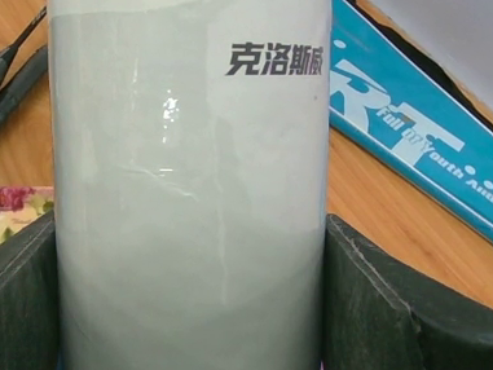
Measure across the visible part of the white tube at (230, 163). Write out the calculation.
Physical size ≈ 5.2 cm
Opposite edges: (56, 163), (325, 163)
Apparent size = 325 - 56 = 269 px
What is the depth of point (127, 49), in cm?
9.4
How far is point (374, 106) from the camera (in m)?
0.631
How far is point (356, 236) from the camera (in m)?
0.122
